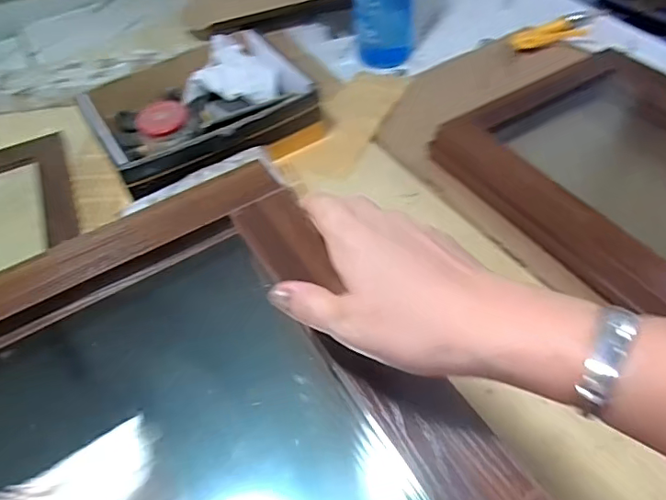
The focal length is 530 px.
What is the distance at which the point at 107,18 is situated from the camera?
117.3 centimetres

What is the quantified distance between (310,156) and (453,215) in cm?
23.6

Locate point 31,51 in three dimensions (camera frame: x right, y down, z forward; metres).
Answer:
(-0.619, -0.407, 1.087)

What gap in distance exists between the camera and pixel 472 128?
0.70 meters

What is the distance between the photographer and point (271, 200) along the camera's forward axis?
0.39 m

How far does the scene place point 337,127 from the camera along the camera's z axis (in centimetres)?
83.6

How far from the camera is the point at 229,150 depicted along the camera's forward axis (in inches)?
28.11

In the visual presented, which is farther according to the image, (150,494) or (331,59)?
(331,59)

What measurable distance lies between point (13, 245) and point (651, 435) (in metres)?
0.81

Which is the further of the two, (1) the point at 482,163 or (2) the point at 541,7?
(2) the point at 541,7

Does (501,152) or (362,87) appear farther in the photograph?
(362,87)

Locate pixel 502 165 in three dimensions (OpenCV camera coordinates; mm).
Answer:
(216, -107, 674)

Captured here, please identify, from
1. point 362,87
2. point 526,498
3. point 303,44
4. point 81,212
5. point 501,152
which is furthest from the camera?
point 303,44

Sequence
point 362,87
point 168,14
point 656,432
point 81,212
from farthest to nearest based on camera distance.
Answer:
1. point 168,14
2. point 362,87
3. point 81,212
4. point 656,432

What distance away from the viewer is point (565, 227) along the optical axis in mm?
619

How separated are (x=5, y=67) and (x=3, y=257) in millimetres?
471

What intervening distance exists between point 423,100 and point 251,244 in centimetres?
61.7

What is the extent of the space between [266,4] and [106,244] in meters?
0.96

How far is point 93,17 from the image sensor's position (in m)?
1.18

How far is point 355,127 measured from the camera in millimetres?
829

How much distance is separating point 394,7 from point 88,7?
72.5cm

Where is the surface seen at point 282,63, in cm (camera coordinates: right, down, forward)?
(-7.8, -28.7, 81.4)

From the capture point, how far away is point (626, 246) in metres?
0.57
